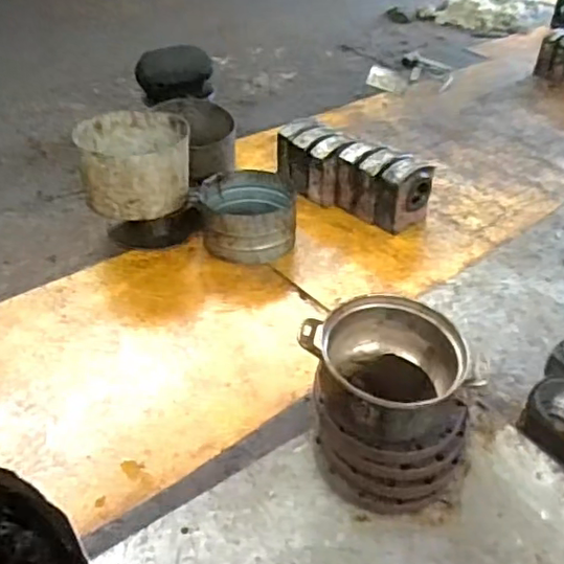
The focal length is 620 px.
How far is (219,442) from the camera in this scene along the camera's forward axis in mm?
1230

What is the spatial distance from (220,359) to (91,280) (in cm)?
45.8

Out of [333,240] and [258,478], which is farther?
[333,240]

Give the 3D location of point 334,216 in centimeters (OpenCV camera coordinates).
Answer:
(16.3, -20.5, 193.0)

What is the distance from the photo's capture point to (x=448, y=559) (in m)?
1.041

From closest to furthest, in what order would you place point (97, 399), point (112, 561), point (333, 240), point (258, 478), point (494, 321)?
point (112, 561) → point (258, 478) → point (97, 399) → point (494, 321) → point (333, 240)

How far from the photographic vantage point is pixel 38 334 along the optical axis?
1.487 metres

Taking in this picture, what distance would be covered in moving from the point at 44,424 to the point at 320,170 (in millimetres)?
1099

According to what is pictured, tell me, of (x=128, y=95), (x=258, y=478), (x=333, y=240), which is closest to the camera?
(x=258, y=478)

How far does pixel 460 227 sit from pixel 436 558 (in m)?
1.126

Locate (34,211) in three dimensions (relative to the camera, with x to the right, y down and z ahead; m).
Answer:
(-0.738, -0.209, 1.873)

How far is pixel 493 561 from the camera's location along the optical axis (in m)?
1.038

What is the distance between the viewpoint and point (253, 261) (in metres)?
1.706

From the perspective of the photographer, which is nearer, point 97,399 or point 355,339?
point 355,339

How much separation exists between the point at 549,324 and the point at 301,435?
2.528ft

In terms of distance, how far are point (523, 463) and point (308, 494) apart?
407mm

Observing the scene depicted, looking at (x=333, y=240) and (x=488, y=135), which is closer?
(x=333, y=240)

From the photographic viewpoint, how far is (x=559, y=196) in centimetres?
205.7

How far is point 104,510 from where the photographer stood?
3.665 feet

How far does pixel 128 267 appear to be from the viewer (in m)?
1.716

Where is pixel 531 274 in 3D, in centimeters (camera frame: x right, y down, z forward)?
(69.6, -2.1, 172.3)

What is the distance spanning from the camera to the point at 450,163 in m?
2.273

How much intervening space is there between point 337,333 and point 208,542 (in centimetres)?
41.7
